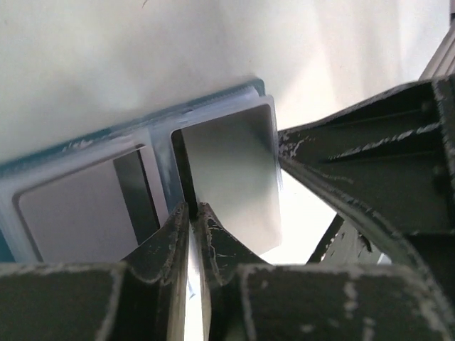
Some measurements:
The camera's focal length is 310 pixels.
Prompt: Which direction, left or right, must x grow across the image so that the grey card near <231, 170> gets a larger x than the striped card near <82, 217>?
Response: right

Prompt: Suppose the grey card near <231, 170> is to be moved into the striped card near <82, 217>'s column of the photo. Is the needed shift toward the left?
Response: yes

